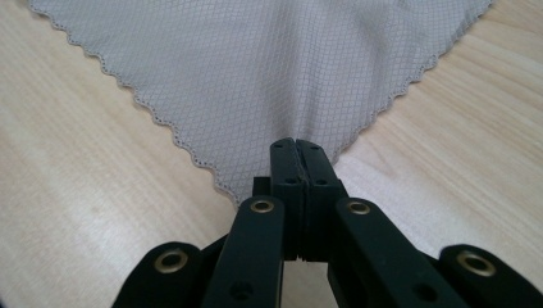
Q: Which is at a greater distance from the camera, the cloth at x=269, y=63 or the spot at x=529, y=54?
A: spot at x=529, y=54
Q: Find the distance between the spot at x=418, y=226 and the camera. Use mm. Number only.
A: 113
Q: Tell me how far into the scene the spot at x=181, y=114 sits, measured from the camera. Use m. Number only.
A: 0.112
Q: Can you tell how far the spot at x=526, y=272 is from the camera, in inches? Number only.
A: 4.2
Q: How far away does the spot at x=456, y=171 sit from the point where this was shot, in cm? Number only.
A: 12.3
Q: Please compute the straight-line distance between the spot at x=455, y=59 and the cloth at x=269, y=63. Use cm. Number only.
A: 10.3
